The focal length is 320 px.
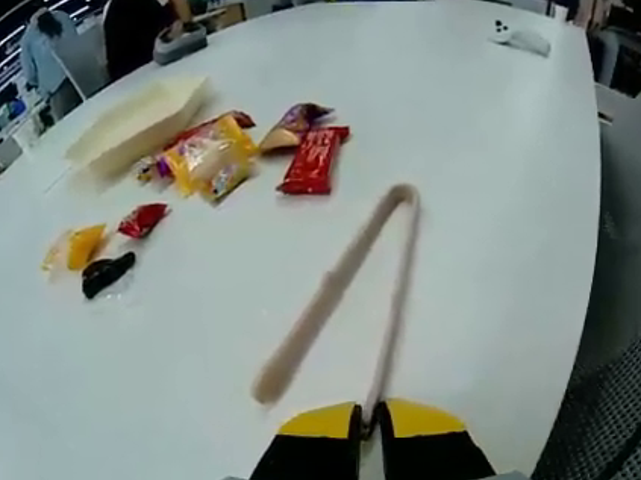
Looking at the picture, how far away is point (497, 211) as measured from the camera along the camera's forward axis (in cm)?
17.8

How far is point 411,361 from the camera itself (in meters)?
0.128

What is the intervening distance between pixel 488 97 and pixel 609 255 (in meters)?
0.215

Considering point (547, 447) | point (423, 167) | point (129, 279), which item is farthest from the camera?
point (423, 167)

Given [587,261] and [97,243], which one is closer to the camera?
[587,261]

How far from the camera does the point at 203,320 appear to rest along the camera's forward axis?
15.9 cm

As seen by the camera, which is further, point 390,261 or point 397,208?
point 397,208

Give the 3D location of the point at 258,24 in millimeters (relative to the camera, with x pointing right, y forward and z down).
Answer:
(-227, 867, -699)

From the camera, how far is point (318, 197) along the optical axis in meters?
0.209

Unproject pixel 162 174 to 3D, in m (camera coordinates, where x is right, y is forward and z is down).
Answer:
(-0.139, 0.254, -0.057)

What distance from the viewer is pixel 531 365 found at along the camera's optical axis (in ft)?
0.371

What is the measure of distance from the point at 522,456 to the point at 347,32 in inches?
28.24

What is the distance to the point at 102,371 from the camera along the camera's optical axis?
0.476 feet

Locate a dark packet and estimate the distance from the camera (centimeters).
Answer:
(294, 117), 25.5 centimeters

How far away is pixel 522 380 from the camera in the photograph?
0.110 meters

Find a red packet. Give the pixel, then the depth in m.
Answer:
[314, 156], 0.220 m

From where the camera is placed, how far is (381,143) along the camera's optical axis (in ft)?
0.805

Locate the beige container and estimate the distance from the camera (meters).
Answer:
(140, 115), 0.402 meters

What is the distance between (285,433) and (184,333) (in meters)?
0.100

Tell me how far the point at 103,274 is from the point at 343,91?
0.963ft

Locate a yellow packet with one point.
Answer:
(206, 155)

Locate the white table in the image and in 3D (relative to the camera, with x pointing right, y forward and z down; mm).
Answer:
(493, 167), at (125, 208, -55)
